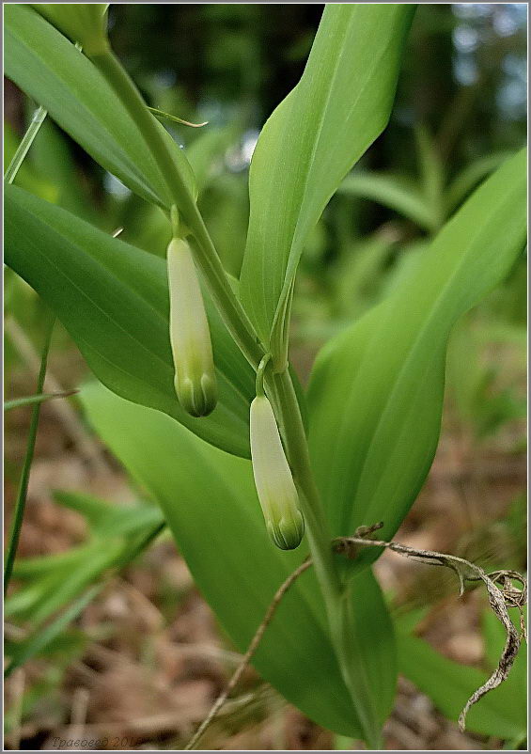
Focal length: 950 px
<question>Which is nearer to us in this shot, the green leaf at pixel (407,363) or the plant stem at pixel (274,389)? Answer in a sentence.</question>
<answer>The green leaf at pixel (407,363) and the plant stem at pixel (274,389) differ in depth, and the closer of them is the plant stem.</answer>
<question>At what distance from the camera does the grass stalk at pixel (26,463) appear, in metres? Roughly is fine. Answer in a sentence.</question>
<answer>The grass stalk at pixel (26,463) appears at a camera distance of 0.20 metres.</answer>
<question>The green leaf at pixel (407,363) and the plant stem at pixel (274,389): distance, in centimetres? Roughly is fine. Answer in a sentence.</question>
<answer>The green leaf at pixel (407,363) and the plant stem at pixel (274,389) sit about 5 centimetres from each other.</answer>
